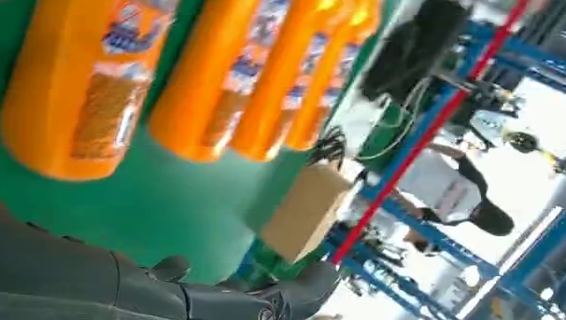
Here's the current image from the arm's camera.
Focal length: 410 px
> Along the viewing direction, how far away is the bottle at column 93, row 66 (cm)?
24.7 cm
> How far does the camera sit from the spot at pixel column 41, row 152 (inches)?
9.9 in
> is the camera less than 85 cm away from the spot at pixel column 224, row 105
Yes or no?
yes
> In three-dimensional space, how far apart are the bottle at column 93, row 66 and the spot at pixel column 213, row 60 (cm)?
13.4 cm
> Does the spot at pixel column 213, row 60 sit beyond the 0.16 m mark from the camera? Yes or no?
yes
